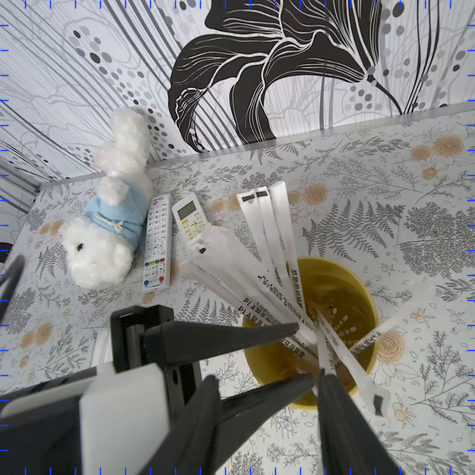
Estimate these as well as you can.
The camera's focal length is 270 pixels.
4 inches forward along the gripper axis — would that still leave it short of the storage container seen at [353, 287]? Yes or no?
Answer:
Yes.
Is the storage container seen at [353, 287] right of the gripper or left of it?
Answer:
right
